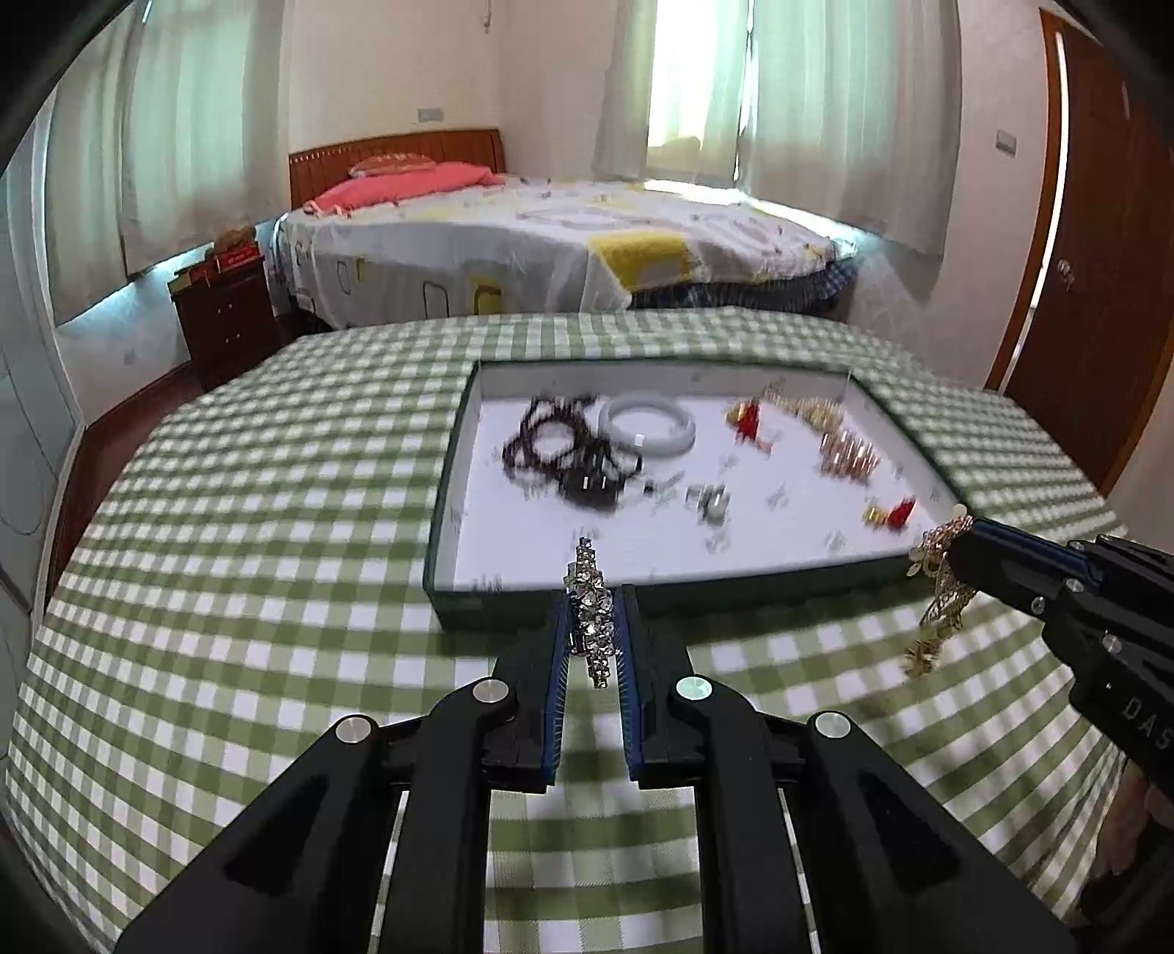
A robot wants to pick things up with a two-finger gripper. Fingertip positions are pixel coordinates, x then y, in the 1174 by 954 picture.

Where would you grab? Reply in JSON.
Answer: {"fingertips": [[696, 492], [731, 525]]}

